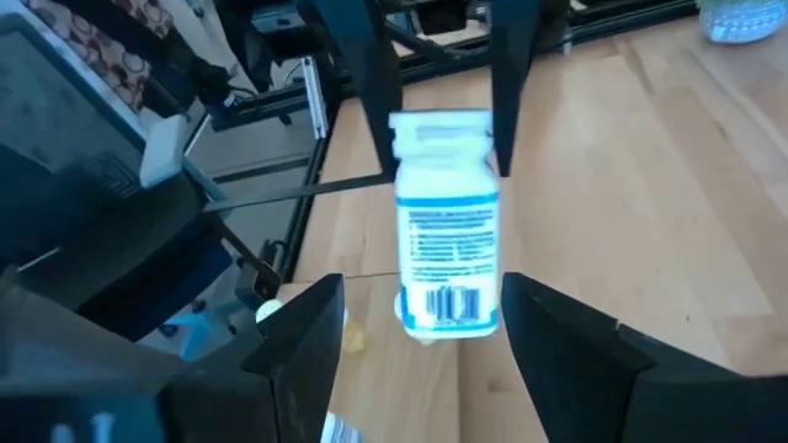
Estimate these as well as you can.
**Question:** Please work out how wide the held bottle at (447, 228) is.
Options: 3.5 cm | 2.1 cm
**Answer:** 3.5 cm

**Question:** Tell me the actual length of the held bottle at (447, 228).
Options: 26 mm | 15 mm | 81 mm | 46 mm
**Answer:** 81 mm

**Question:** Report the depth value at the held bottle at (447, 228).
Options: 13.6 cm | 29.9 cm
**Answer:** 13.6 cm

